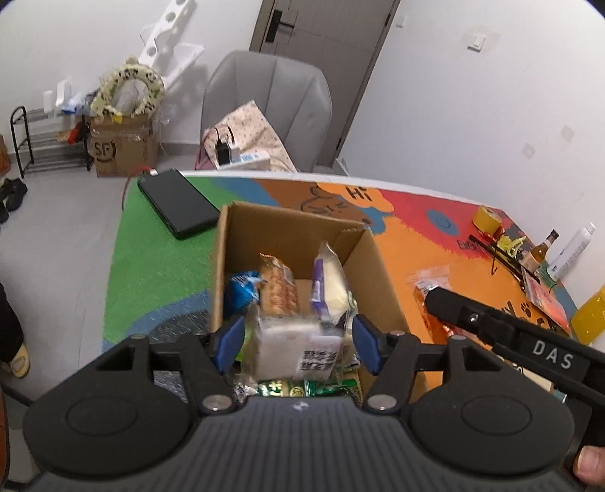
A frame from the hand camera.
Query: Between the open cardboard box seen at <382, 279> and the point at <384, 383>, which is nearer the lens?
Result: It looks like the point at <384, 383> is nearer.
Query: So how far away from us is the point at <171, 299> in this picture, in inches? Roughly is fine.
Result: I'd say 11 in.
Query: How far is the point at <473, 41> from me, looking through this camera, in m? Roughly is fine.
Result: Roughly 0.87 m.
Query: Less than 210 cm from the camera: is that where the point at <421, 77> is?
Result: Yes.
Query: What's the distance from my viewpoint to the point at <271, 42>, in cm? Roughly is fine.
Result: The camera is 139 cm from the point at <271, 42>.
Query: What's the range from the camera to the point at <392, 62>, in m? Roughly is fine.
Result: Looks like 1.46 m.
